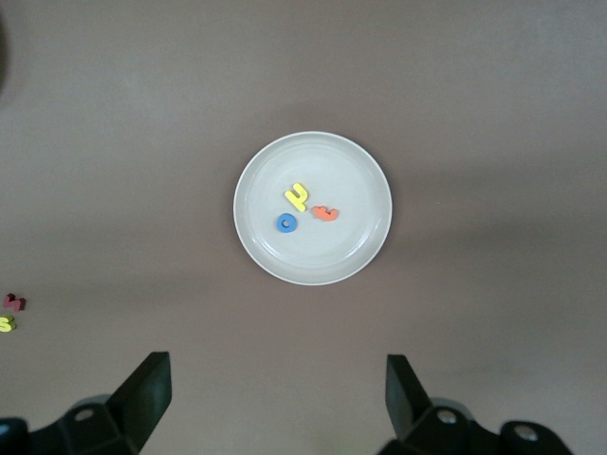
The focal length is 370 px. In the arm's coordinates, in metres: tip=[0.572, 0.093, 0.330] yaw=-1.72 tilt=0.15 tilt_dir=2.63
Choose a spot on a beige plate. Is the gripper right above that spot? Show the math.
Beige plate: pixel (251, 242)
Spot straight below the gripper: (308, 211)
Error right in the picture ≈ -0.074 m
Error up in the picture ≈ -0.039 m
Picture right, in the arm's axes = (cos(yaw), sin(yaw)) = (cos(-1.72), sin(-1.72)) = (-0.149, -0.989)
Picture up, in the arm's axes = (-sin(yaw), cos(yaw)) = (0.989, -0.149)
Move = error right × picture right + error up × picture up = -0.074 × (-0.149, -0.989) + (-0.039) × (0.989, -0.149) = (-0.028, 0.079) m
New position = tip + move = (0.572, 0.093) + (-0.028, 0.079) = (0.544, 0.172) m
Length of the move = √((-0.028)² + 0.079²) = 0.084 m
Lined up (within 0.02 m)? 0.084 ≥ 0.02, so no
